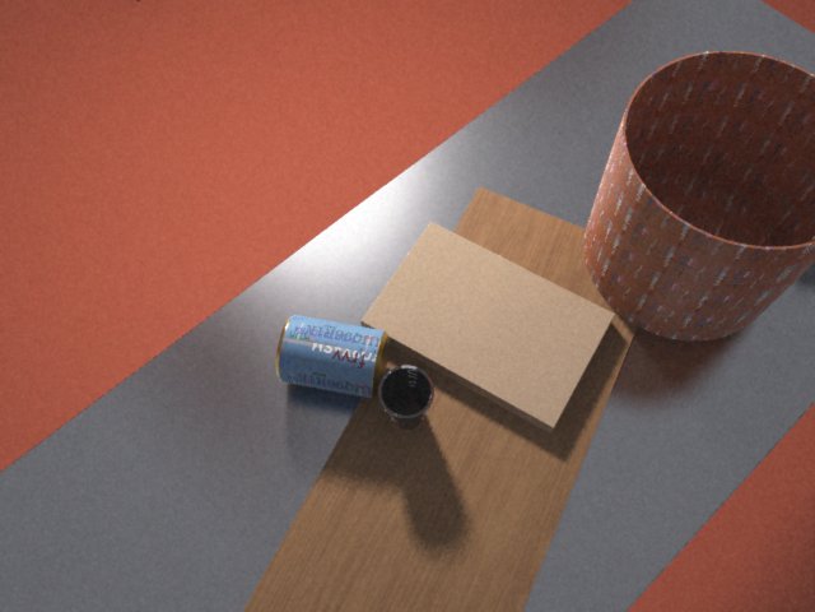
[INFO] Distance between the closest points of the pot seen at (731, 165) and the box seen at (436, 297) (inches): 0.5
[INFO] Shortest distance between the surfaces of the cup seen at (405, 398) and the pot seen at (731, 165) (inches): 9.5
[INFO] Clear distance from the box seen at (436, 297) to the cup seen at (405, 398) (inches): 1.5
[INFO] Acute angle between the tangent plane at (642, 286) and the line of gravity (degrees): 1
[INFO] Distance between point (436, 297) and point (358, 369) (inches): 5.6
